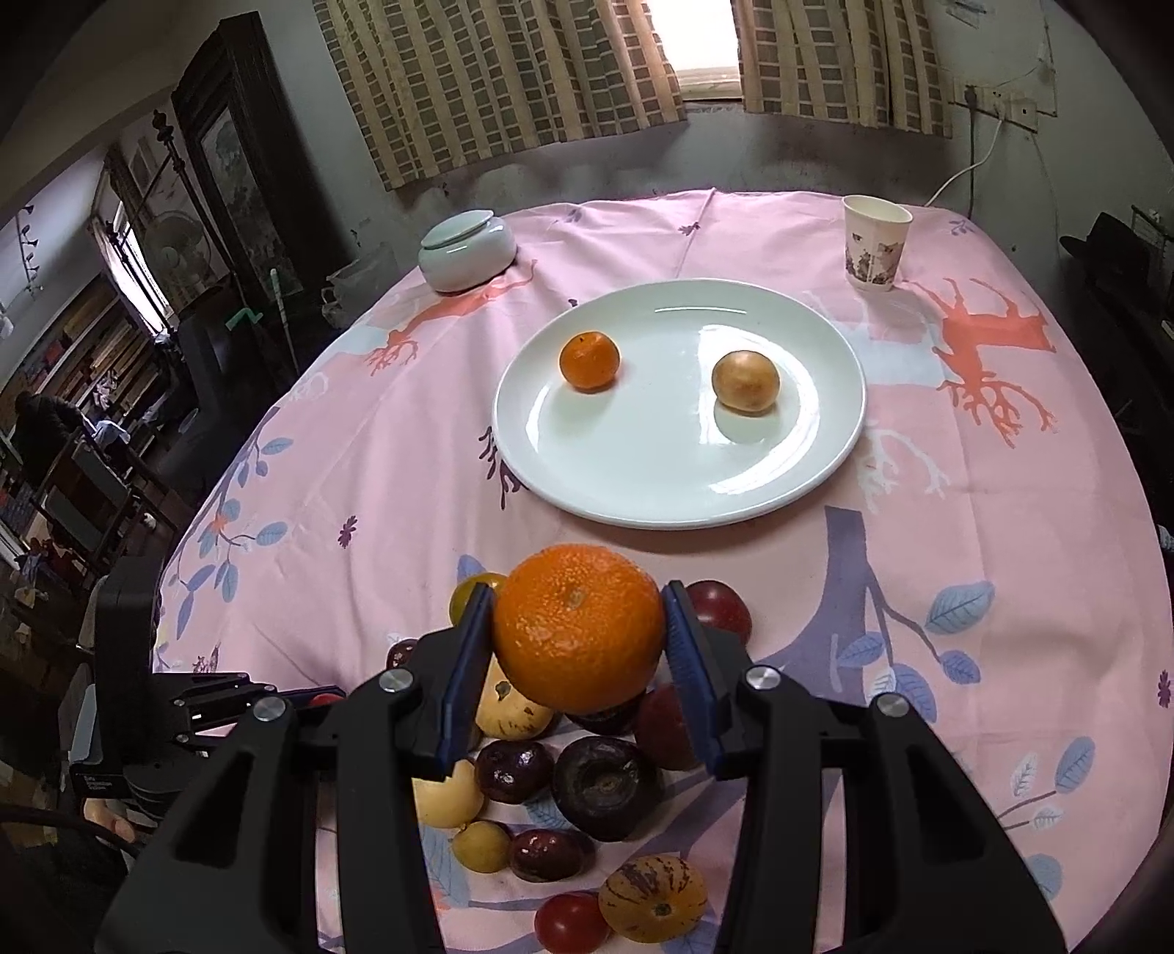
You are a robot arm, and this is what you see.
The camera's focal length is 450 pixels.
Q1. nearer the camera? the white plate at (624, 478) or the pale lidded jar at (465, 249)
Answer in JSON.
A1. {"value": "white plate"}

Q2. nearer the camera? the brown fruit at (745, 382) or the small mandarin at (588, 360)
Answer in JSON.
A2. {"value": "brown fruit"}

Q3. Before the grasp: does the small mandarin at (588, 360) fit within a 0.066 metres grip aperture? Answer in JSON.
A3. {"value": true}

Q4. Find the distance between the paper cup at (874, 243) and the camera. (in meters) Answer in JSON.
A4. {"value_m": 0.303}

